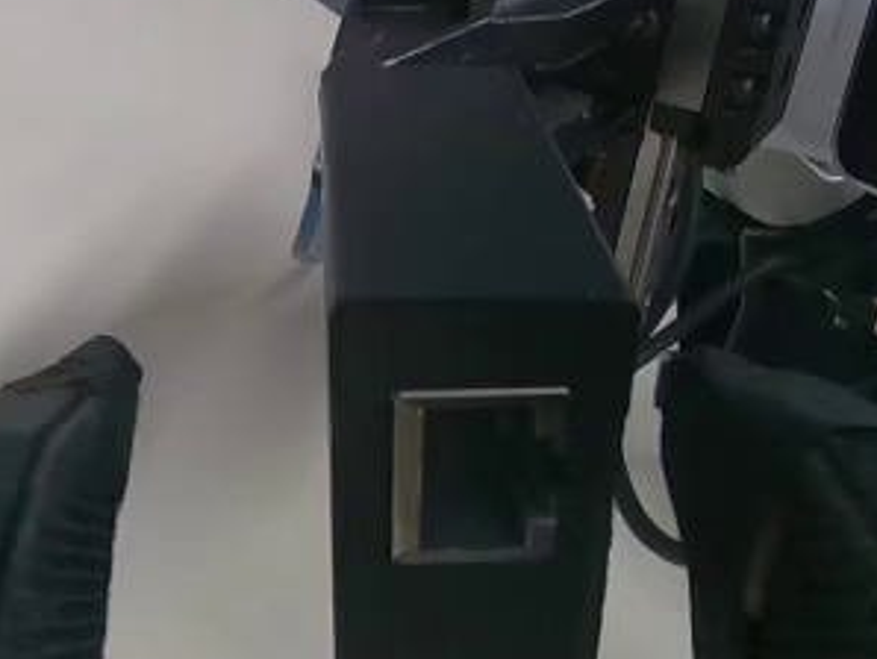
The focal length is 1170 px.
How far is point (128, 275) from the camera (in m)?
0.339
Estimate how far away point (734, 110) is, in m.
0.161
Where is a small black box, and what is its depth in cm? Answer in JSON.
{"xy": [481, 313], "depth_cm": 8.1}
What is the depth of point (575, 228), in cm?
9.0
